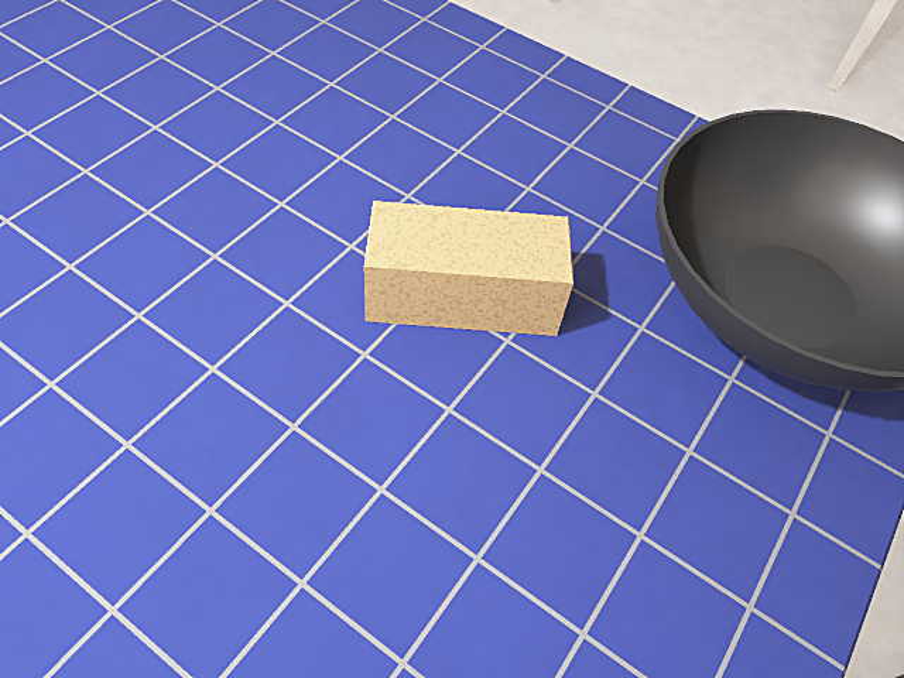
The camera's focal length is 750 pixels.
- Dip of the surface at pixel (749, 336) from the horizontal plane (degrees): 77
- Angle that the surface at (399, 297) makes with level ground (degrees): 90
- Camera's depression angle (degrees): 54
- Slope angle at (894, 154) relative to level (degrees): 79
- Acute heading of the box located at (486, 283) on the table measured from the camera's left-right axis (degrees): 2
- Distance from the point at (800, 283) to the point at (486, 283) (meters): 0.21
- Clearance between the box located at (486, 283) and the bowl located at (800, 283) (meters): 0.05
